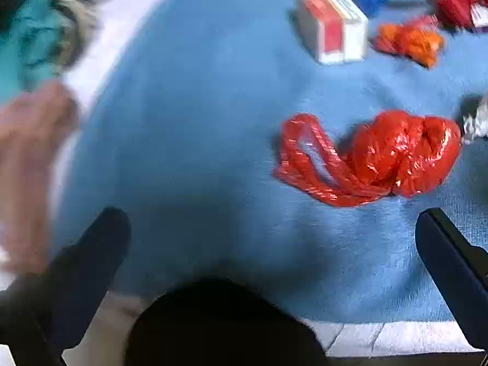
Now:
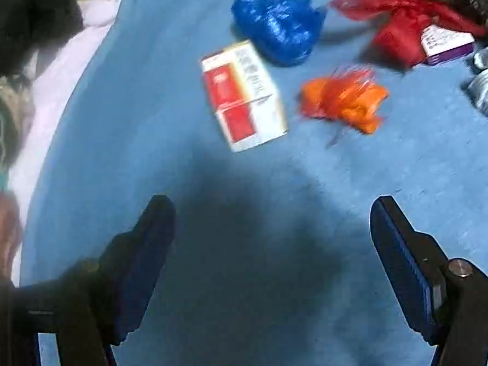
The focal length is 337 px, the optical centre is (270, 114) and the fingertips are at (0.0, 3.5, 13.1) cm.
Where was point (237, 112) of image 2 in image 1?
[335, 27]
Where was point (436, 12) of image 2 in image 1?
out of view
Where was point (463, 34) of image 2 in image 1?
out of view
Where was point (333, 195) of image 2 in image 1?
[403, 102]
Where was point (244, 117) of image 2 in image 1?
[338, 33]
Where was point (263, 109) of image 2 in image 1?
[353, 30]
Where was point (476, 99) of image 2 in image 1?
out of view
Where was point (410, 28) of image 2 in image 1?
[464, 0]
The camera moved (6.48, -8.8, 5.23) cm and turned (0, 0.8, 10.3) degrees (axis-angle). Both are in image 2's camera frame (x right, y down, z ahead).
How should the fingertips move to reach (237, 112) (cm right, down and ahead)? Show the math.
Same point in image 1: (335, 27)
Lens distortion: small
With the camera's turn undone = (335, 27) rotated by (0, -0.8, -10.3) degrees = (314, 17)
Parallax in y = 17 - 112 = -95 px
Pixels from centre = 17 - 114 = -97 px
Depth = (focal length × move down - pixels from centre × move ahead) / parallax = (337 × (-8.8) - (-97) × 5.23) / (-95) = (-2965.6 - (-507.31)) / (-95) = -2458.29 / (-95) = 25.9 cm
Right of the camera = (x - centre x) × depth / focal length = (237 - 270) × 25.9 / 337 = -2.5 cm
Down from the camera = (y - centre y) × depth / focal length = (112 - 114) × 25.9 / 337 = -0.2 cm
Offset = (right, down, depth) - fingertips = (-2.5, -0.2, 25.9) - (0.0, 3.5, 13.1) = (-2.5, -3.7, 12.8) cm
Between the fingers? no
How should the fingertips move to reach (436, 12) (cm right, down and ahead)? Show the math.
Same point in image 1: out of view, so can't triangulate
Depth ≈ 26.4 cm
Right of the camera ≈ 14.8 cm
Down from the camera ≈ -9.1 cm
Offset = (right, down, depth) - fingertips = (14.8, -9.1, 26.4) - (0.0, 3.5, 13.1) = (14.8, -12.6, 13.3) cm
Between the fingers? no
